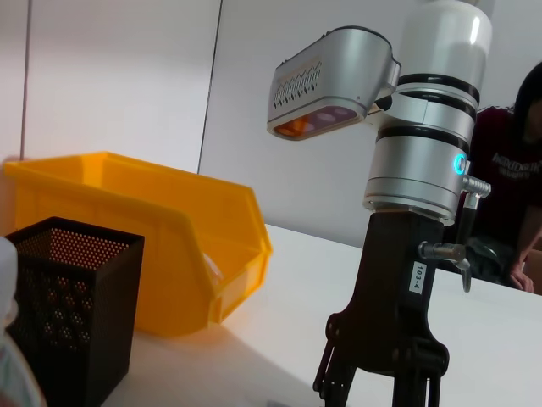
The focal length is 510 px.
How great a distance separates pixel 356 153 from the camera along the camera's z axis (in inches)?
31.63

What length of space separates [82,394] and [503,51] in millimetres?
2310

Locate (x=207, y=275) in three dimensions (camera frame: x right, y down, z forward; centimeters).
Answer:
(-4.6, 5.5, 41.0)

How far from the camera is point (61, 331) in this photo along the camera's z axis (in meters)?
0.314

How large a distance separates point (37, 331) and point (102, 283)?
5.1cm

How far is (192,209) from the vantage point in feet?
1.801

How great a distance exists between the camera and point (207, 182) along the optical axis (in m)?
0.539

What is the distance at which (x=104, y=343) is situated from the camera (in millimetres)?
333

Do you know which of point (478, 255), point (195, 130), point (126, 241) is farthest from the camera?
point (478, 255)

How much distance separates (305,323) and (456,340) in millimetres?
166

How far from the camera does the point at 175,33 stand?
69.7 cm

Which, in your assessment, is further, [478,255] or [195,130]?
[478,255]

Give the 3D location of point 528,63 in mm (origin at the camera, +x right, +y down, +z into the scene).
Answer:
(1102, -597, 2179)

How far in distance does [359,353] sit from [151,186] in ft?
1.078

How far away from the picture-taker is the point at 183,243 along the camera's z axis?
41.2cm

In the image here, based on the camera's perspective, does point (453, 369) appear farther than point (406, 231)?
Yes

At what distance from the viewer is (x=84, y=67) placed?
541mm

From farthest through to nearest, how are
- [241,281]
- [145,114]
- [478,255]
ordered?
1. [478,255]
2. [145,114]
3. [241,281]

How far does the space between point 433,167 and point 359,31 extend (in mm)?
89

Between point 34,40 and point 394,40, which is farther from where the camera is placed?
point 394,40

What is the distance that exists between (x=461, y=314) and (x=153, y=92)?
476 millimetres

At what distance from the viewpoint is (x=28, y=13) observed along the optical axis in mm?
457

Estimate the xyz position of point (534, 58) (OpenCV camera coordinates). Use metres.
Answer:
(1.123, -0.616, 2.170)
